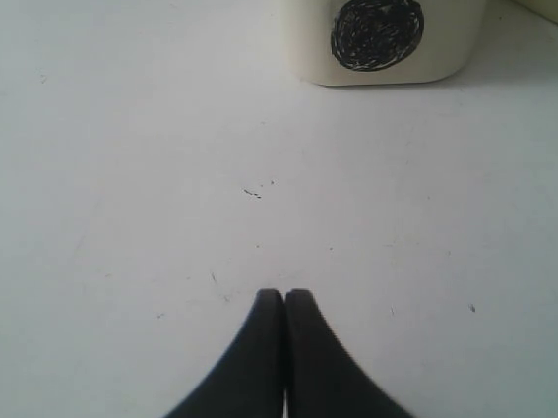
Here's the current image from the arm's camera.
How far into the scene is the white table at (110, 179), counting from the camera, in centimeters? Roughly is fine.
Around 34cm
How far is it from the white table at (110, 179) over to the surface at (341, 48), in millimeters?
Around 183mm
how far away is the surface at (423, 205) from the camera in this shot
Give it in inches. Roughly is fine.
Around 12in
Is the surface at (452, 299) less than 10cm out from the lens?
No
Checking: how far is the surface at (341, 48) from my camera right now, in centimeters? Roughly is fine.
Around 32cm
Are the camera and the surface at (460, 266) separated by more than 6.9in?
Yes
